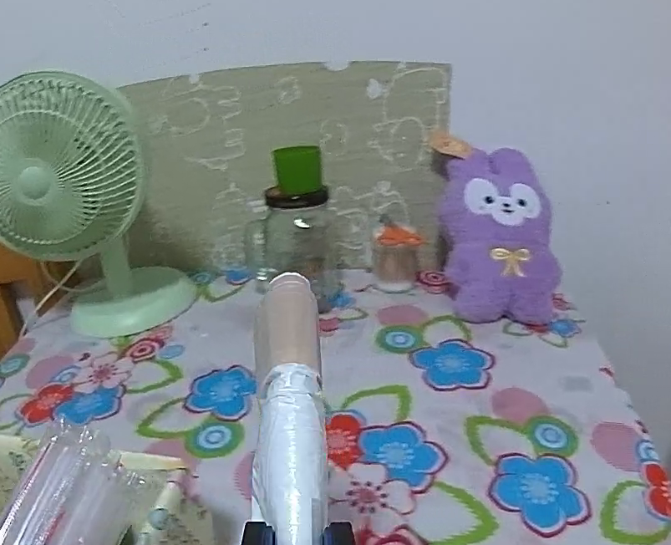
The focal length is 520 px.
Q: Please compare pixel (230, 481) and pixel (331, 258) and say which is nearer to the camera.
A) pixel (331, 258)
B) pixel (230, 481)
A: B) pixel (230, 481)
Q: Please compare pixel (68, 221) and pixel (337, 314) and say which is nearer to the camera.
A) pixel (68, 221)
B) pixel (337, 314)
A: A) pixel (68, 221)
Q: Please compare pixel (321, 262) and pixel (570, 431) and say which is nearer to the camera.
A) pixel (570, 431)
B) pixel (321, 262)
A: A) pixel (570, 431)
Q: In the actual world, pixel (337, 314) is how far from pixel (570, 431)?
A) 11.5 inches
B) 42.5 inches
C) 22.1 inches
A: A) 11.5 inches
